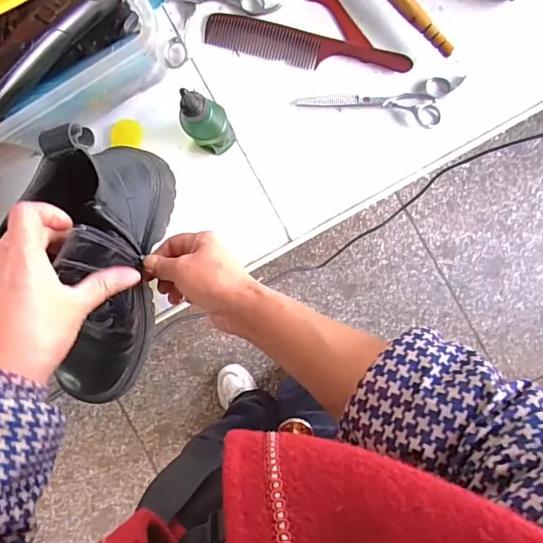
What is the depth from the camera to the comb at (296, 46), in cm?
47.4
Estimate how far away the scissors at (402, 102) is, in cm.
46.4
